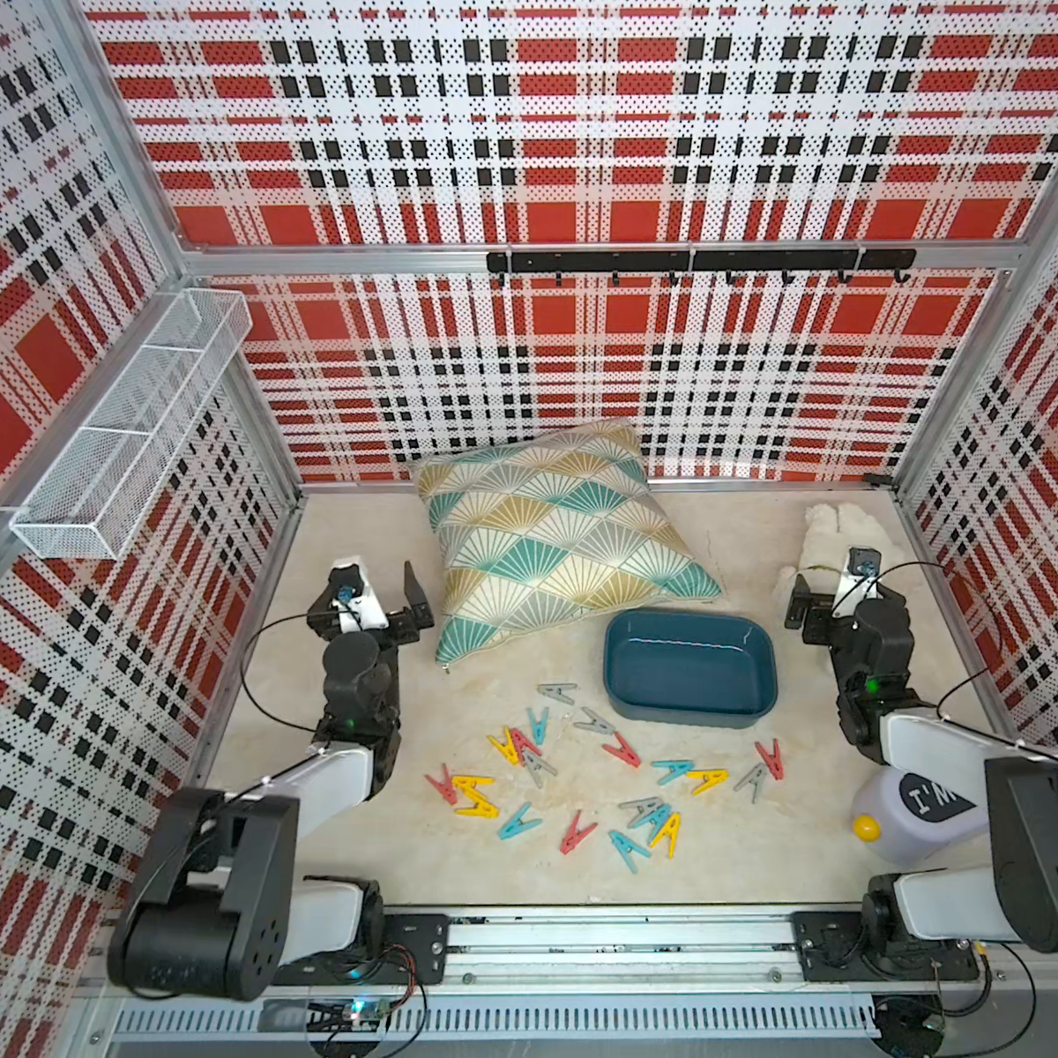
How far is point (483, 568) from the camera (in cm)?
93.3
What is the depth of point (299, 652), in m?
1.031
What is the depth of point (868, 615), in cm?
70.3
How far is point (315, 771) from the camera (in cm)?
56.6
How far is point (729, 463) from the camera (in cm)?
128.5
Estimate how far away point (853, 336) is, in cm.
104.7
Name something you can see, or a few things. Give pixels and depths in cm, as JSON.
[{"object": "teal yellow patterned pillow", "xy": [545, 531], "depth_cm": 95.9}, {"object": "white wire mesh shelf", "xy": [132, 438], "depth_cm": 76.6}]
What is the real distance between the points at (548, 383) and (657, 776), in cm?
66.5
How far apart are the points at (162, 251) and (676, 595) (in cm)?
86.7
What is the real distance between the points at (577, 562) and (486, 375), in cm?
39.2
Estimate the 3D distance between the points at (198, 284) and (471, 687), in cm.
70.3
